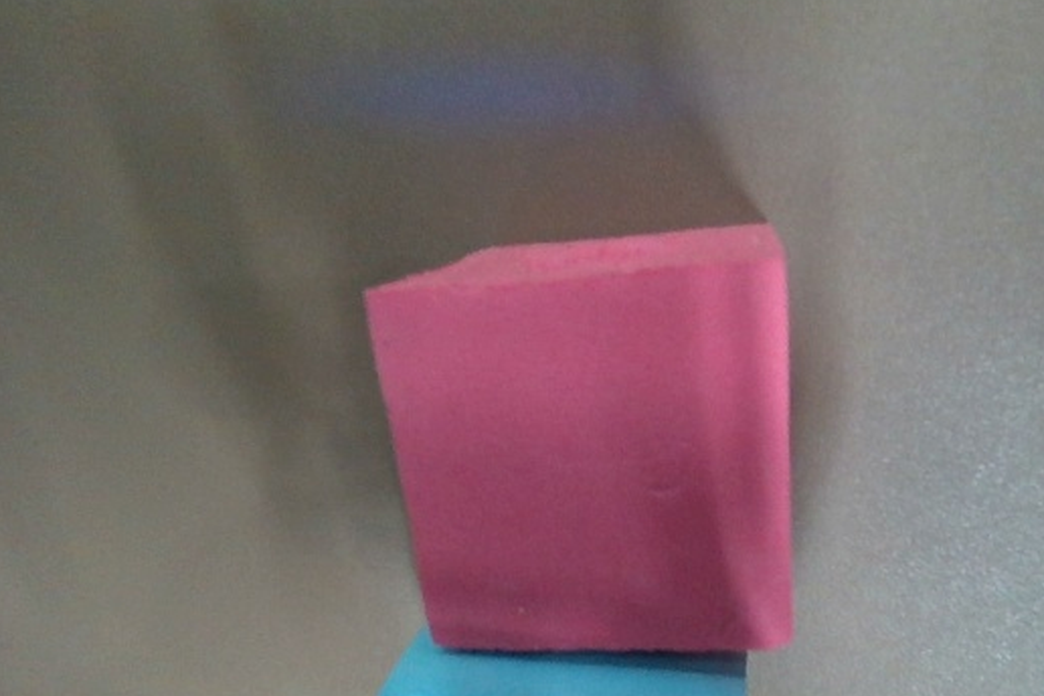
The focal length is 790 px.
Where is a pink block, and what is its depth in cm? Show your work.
Location: (589, 391)
Endpoints: (399, 467), (788, 433)
Apparent size = √((788 − 399)² + (467 − 433)²) = 390 px
Real size ≈ 5.8 cm
Distance from the camera = focal length × real size / apparent size = 790 × 5.8 / 390 = 11.7 cm
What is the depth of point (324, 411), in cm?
18.9
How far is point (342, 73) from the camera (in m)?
0.162
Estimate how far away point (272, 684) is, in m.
0.221
